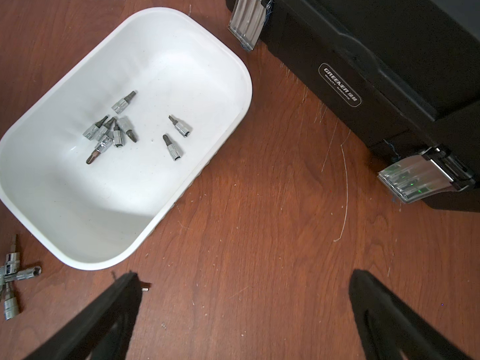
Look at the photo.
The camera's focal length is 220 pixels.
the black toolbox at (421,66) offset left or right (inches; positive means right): 5.2
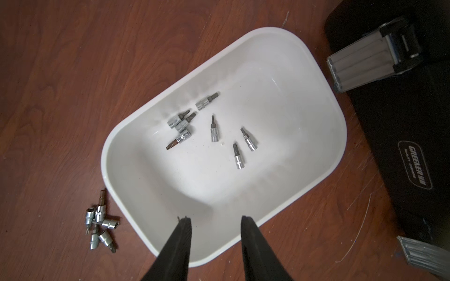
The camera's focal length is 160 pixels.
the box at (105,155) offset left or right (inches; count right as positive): -4.6
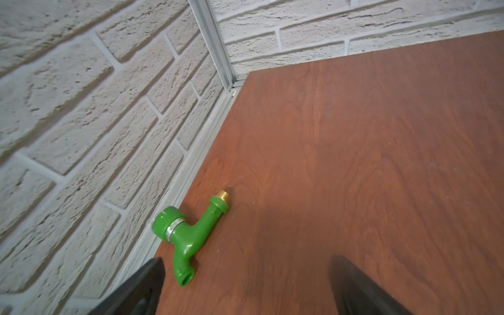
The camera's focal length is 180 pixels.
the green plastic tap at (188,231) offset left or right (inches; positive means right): -2.9
